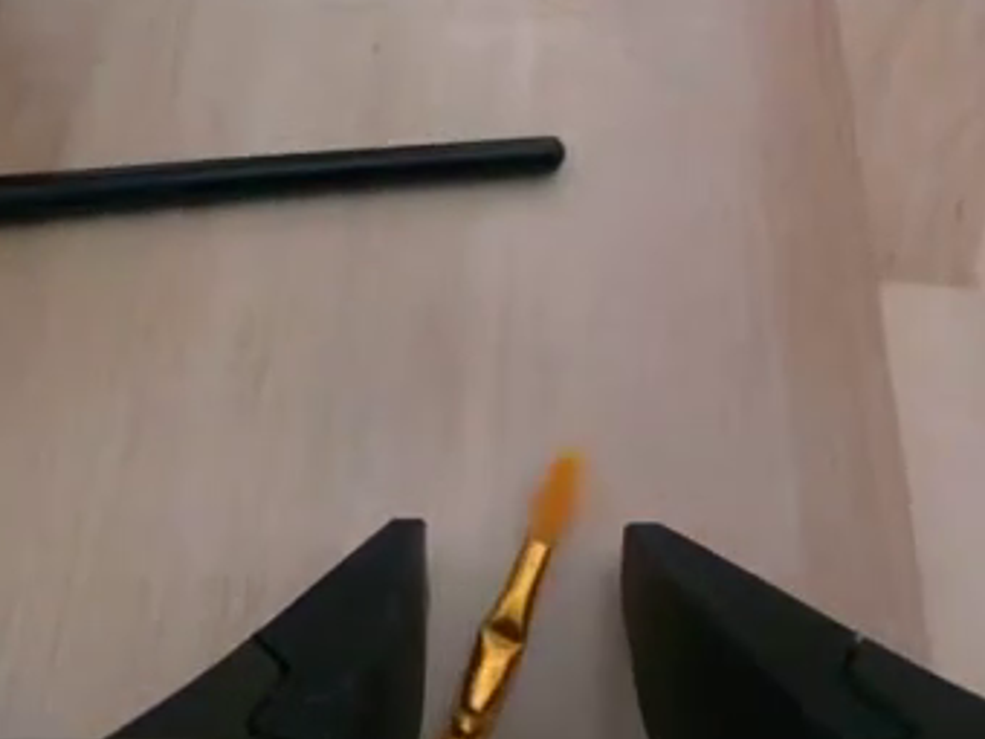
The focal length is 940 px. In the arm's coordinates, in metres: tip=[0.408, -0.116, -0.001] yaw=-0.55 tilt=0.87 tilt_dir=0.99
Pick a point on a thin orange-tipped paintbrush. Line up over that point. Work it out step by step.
Thin orange-tipped paintbrush: at (502, 624)
Spot straight below the gripper: (525, 583)
Gap right in the picture ≈ -0.003 m
Gap up in the picture ≈ -0.004 m
Picture right, in the arm's axes = (cos(yaw), sin(yaw)) = (cos(-0.55), sin(-0.55)) = (0.853, -0.523)
Picture up, in the arm's axes = (-sin(yaw), cos(yaw)) = (0.523, 0.853)
Move = gap right * picture right + gap up * picture up = -0.003 * (0.853, -0.523) + (-0.004) * (0.523, 0.853) = (-0.005, -0.002) m
Goal = tip + move = (0.408, -0.116) + (-0.005, -0.002) = (0.403, -0.118) m
Length of the move = sqrt((-0.005)^2 + (-0.002)^2) = 0.005 m
Lined up before the move (within 0.02 m)? 0.005 < 0.02, so yes
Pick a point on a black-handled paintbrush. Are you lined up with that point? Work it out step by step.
Black-handled paintbrush: at (175, 178)
Spot straight below the gripper: (525, 583)
Gap right in the picture ≈ -0.049 m
Gap up in the picture ≈ 0.059 m
Picture right, in the arm's axes = (cos(yaw), sin(yaw)) = (cos(-0.55), sin(-0.55)) = (0.853, -0.523)
Picture up, in the arm's axes = (-sin(yaw), cos(yaw)) = (0.523, 0.853)
Move = gap right * picture right + gap up * picture up = -0.049 * (0.853, -0.523) + 0.059 * (0.523, 0.853) = (-0.011, 0.076) m
Goal = tip + move = (0.408, -0.116) + (-0.011, 0.076) = (0.397, -0.040) m
Length of the move = sqrt((-0.011)^2 + 0.076^2) = 0.077 m
Lined up (within 0.02 m)? 0.077 >= 0.02, so no
